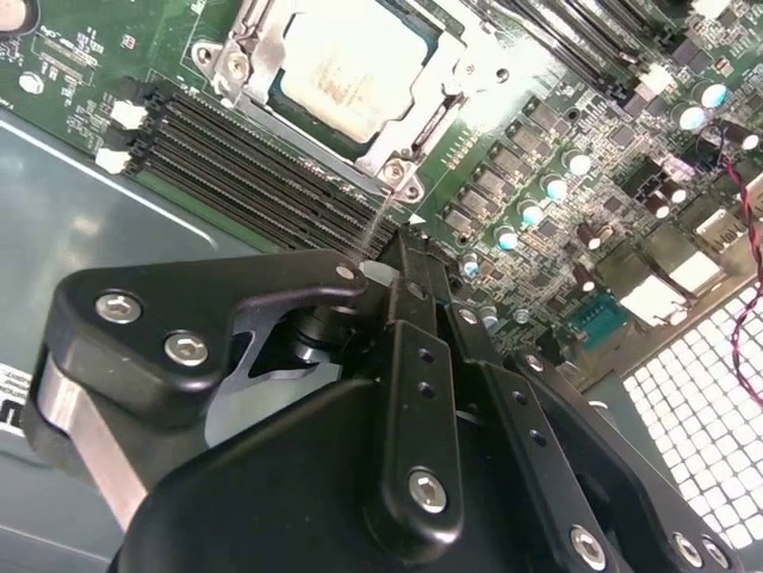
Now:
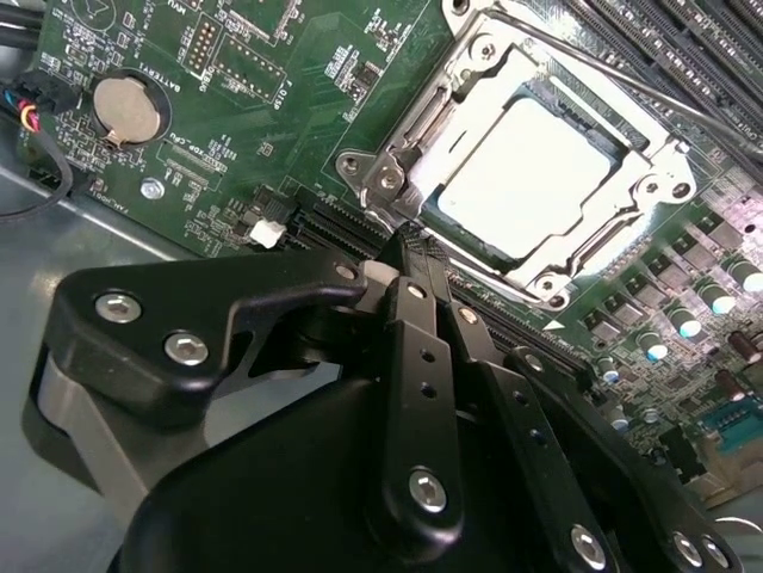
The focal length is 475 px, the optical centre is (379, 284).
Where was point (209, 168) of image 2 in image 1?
[81, 62]
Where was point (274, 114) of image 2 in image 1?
[131, 6]
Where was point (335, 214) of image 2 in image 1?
[195, 103]
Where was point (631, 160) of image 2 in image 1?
[445, 41]
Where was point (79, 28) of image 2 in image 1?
out of view
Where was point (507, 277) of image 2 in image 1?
[358, 165]
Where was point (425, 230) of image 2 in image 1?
[276, 117]
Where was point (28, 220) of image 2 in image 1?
out of view
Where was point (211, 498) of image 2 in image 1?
on the gripper
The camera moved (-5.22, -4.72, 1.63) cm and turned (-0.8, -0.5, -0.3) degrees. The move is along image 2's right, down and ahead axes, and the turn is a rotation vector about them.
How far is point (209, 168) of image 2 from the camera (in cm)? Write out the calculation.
Match in image 1: (81, 62)
Lens distortion: small
Corrected for the turn = (81, 62) rotated by (0.8, 0.5, 0.3) degrees = (86, 54)
Parallax in x = 86 - 209 = -123 px
Pixels from centre = 86 - 379 = -293 px
Depth = (focal length * move right - pixels from centre * move ahead) / parallax = (475 * (-5.22) - (-293) * 1.63) / (-123) = (-2479.5 - (-477.59)) / (-123) = -2001.91 / (-123) = 16.3 cm
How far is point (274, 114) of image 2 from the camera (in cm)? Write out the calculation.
Match in image 1: (131, 6)
Lens distortion: small
Corrected for the turn = (131, 6) rotated by (0.8, 0.5, 0.3) degrees = (136, -3)
Parallax in x = 136 - 274 = -138 px
Pixels from centre = 136 - 379 = -243 px
Depth = (focal length * move right - pixels from centre * move ahead) / parallax = (475 * (-5.22) - (-243) * 1.63) / (-138) = (-2479.5 - (-396.09)) / (-138) = -2083.41 / (-138) = 15.1 cm
